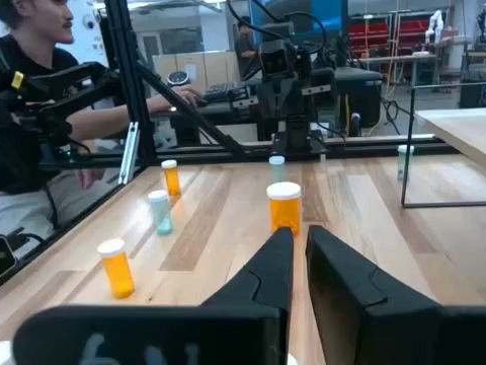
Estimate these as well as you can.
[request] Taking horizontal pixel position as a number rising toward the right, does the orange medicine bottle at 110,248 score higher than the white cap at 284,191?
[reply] no
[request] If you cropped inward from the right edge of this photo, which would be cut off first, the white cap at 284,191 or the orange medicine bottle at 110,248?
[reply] the white cap
